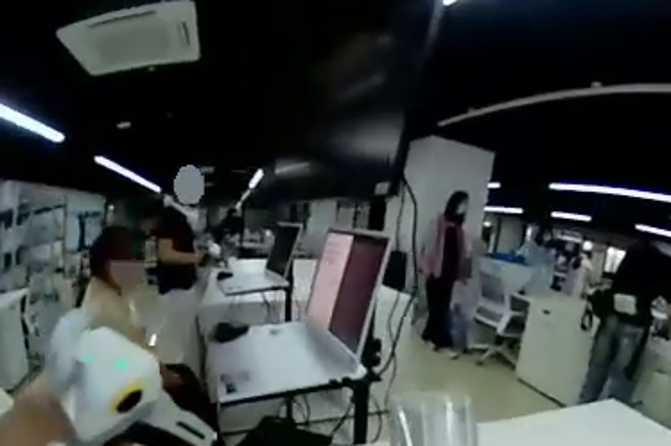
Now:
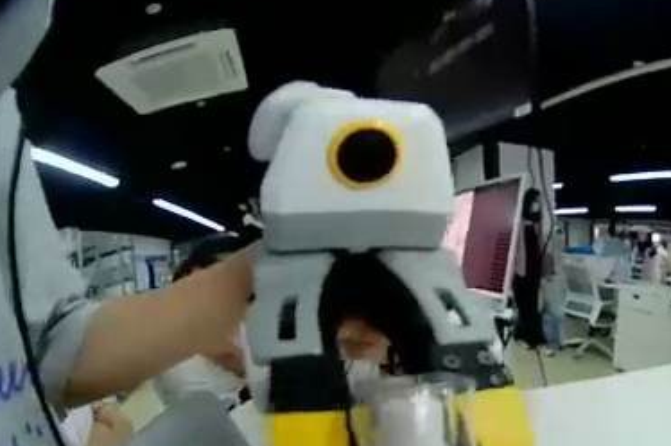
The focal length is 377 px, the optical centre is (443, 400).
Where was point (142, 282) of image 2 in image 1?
[71, 240]
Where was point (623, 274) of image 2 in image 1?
[541, 285]
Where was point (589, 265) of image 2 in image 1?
[505, 275]
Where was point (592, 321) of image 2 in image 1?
[500, 330]
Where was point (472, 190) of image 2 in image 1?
[353, 236]
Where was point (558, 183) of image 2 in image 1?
[495, 183]
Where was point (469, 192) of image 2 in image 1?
[350, 236]
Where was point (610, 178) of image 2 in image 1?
[549, 185]
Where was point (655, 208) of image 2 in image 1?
[591, 219]
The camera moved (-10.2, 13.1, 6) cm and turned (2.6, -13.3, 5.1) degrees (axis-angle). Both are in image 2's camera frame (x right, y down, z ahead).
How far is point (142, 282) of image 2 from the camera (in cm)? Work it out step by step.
In image 1: (71, 240)
Lens distortion: too large to triangulate
Depth ~ 411.6 cm
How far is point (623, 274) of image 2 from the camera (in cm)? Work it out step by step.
In image 1: (541, 285)
Lens distortion: too large to triangulate
Depth ~ 324.5 cm
